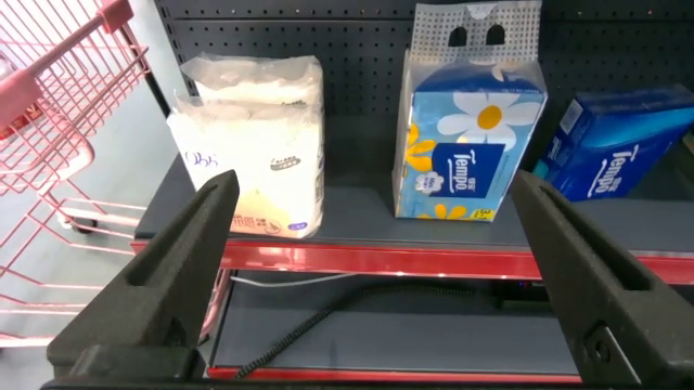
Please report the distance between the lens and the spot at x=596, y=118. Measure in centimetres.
40.7 centimetres.
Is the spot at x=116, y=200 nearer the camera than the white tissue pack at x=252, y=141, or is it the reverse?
The white tissue pack at x=252, y=141.
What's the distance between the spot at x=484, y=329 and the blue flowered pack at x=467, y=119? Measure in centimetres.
60.5 centimetres.
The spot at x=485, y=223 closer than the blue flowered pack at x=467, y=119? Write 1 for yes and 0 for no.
0
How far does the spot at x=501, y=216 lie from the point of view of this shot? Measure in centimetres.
49.9 centimetres.
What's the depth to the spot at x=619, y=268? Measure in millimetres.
88 millimetres.
